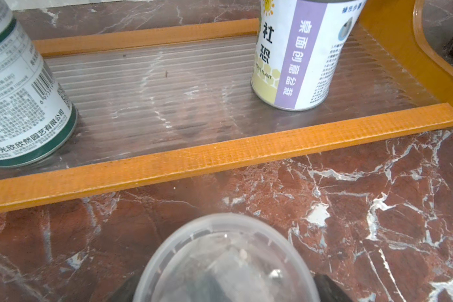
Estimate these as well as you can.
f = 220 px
Aligning the claw with the tin can at <314, 0> in the end effector's frame takes 5.3 cm to the right and 11.0 cm up.
The approach depth from the fingertips to the tin can at <314, 0> is about 9.7 cm.
